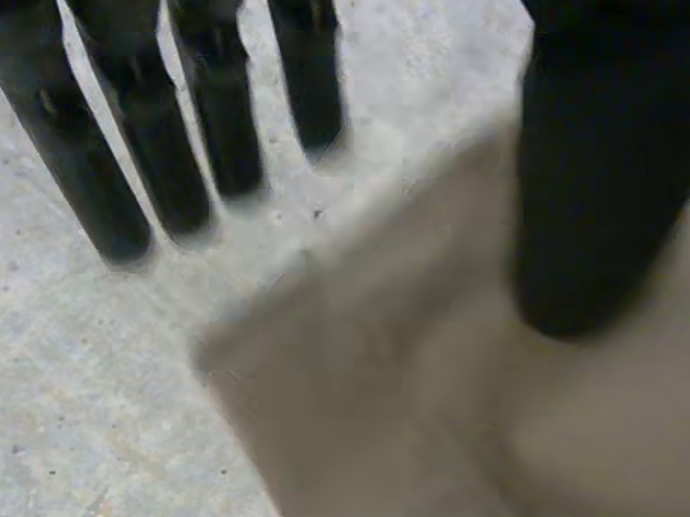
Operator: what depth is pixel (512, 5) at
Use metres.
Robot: approximately 0.683 metres
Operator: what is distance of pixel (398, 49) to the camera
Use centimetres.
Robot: approximately 61.2 centimetres
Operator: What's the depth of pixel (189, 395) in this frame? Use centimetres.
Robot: approximately 43.8 centimetres
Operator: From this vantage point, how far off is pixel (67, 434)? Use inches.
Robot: approximately 15.9 inches
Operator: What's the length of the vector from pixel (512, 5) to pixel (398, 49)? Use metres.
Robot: approximately 0.163 metres
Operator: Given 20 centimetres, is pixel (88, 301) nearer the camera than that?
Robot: no
